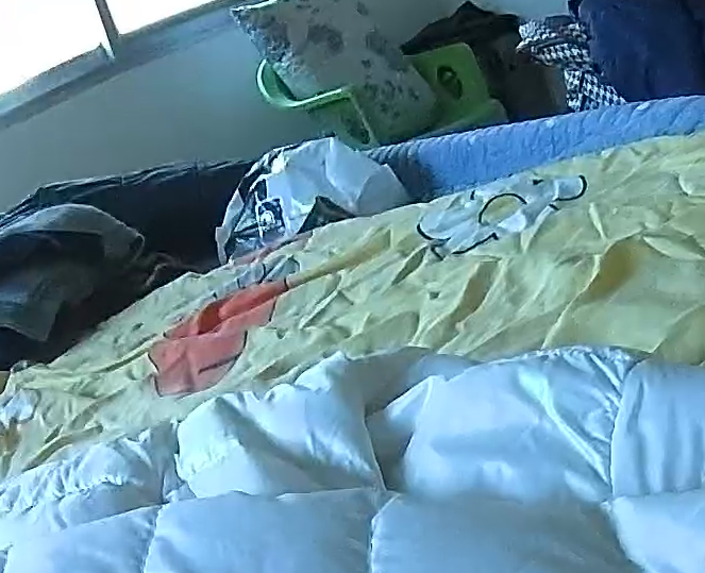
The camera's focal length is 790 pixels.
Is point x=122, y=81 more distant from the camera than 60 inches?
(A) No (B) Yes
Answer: B
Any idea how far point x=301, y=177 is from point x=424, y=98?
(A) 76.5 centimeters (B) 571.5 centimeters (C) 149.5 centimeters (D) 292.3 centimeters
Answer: C
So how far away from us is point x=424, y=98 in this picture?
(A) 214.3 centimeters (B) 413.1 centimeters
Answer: A
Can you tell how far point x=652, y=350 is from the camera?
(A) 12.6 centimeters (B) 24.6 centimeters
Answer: B
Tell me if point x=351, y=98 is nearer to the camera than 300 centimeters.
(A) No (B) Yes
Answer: B
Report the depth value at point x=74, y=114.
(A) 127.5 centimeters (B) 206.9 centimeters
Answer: B
